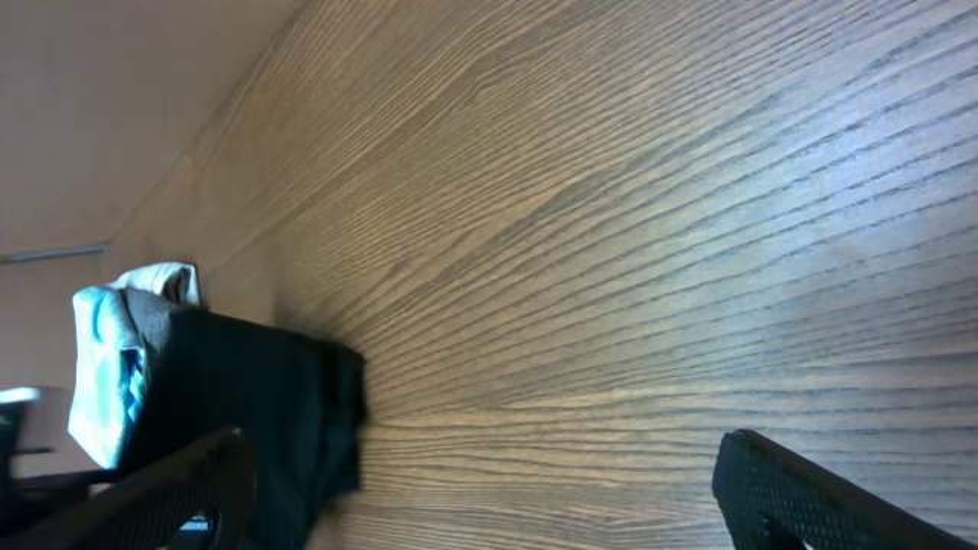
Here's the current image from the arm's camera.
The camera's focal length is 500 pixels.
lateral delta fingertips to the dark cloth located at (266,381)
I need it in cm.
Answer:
left 18.7
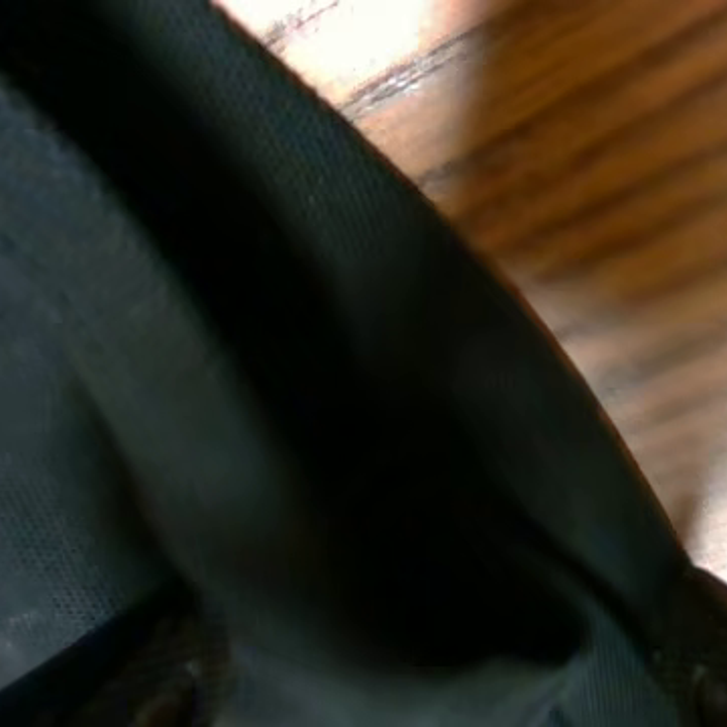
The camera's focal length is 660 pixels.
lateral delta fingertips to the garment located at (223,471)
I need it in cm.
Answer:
left 2.7
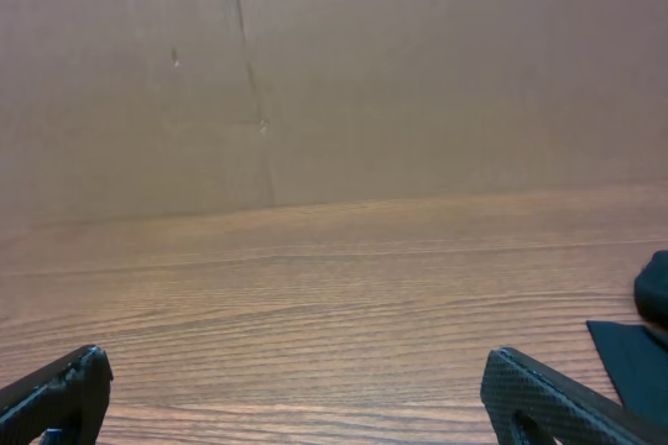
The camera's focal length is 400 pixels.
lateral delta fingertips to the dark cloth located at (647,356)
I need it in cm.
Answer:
right 26.3
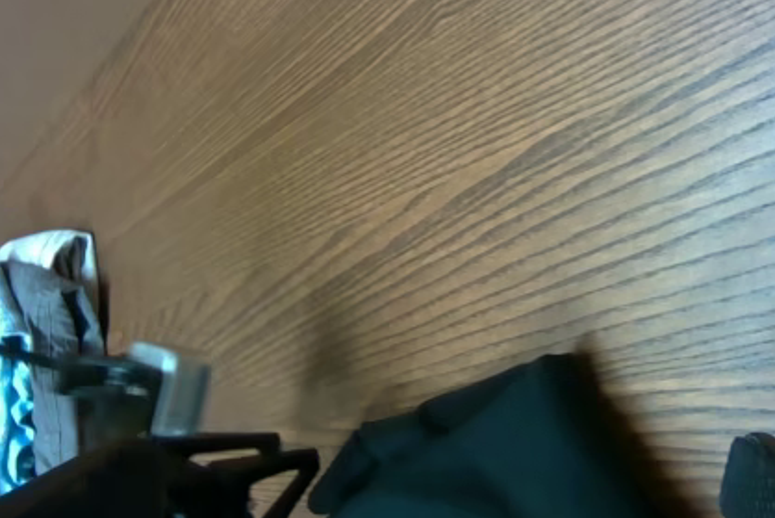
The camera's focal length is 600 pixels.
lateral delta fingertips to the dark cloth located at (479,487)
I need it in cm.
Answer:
right 1.6
